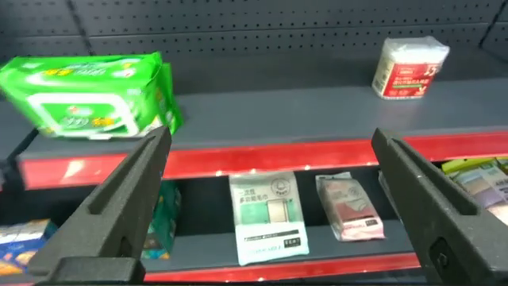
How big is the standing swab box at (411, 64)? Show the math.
Physical size ≈ 9.8 cm
Edges: (401, 99), (419, 37)
Size in the image = √((419 − 401)² + (99 − 37)²) = 65 px
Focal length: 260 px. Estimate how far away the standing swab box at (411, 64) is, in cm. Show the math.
Depth = focal length × physical size / size in the image = 260 × 9.8 / 65 = 39.2 cm
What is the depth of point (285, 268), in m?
0.676
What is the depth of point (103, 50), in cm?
59.0
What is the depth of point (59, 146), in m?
0.385
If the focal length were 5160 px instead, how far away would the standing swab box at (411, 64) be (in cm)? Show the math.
Depth = focal length × physical size / size in the image = 5160 × 9.8 / 65 = 778.0 cm
